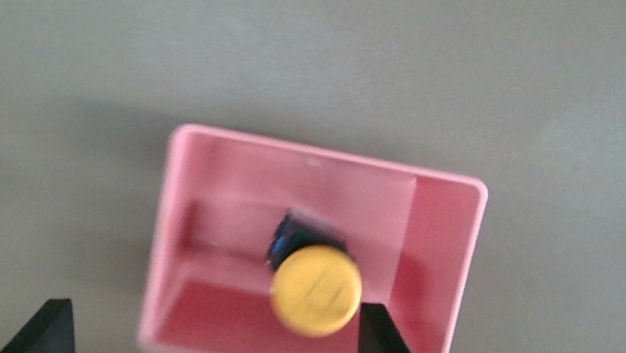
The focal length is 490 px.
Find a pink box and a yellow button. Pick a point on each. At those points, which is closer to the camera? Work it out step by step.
Pink box: pixel (407, 220), depth ~ 28.9 cm
Yellow button: pixel (318, 280), depth ~ 21.1 cm
Comparison: 21.1 < 28.9
Closer: yellow button
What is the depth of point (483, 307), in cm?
29.6
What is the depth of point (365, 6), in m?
0.278
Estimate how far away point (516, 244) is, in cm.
29.1
